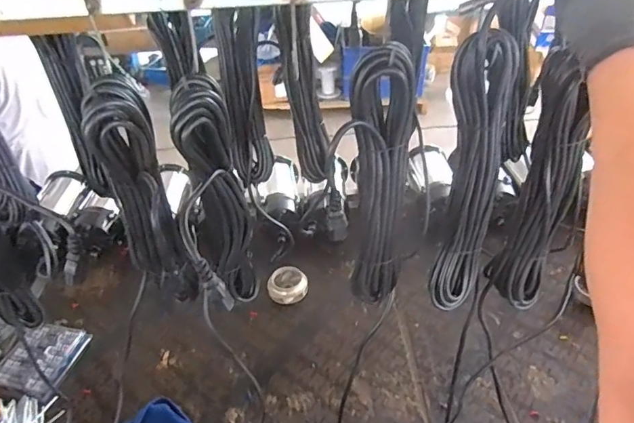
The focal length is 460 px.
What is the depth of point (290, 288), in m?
1.13
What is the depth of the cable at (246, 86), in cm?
84.5
